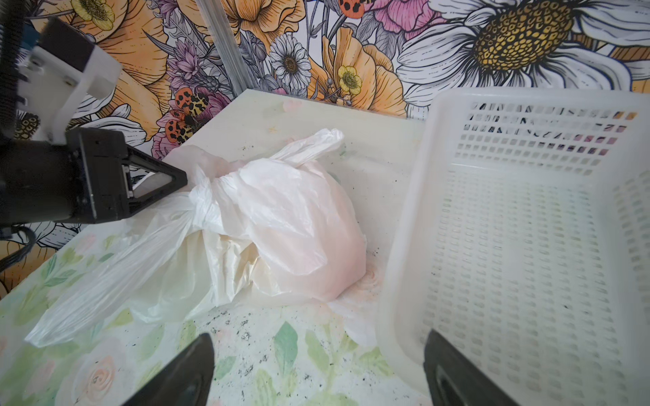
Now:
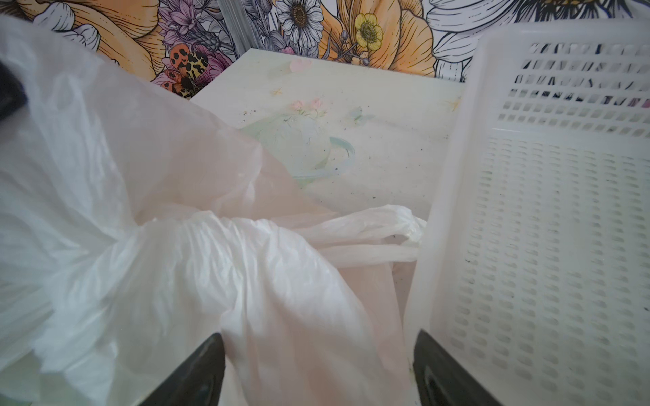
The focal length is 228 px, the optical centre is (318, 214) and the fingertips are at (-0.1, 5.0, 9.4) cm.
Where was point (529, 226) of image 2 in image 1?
[480, 244]
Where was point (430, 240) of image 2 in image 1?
[396, 256]
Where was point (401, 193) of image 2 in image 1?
[379, 219]
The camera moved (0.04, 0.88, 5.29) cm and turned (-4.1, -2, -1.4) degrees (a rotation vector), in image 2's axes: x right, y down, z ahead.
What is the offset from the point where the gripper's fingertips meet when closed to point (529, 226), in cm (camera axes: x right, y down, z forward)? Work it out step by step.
In image 1: (480, 244)
Lens distortion: small
Without the rotation = (480, 244) rotated by (4.1, 2, 1.4) degrees = (490, 232)
Disparity in x = 490 - 529 = -39 px
Pixels from centre = 490 - 318 = 172 px
Depth = (focal length * move right - pixels from centre * move ahead) / disparity = (228 * 0.04 - 172 * 5.29) / (-39) = (9.12 - 909.88) / (-39) = -900.76 / (-39) = 23.1 cm
Right of the camera: about 21.4 cm
Down from the camera: about 1.0 cm
Offset = (right, down, depth) - fingertips = (21.4, 1.0, 23.1) - (-0.1, 5.0, 9.4) = (21.5, -4.0, 13.7) cm
Is that point where the fingertips would close? no
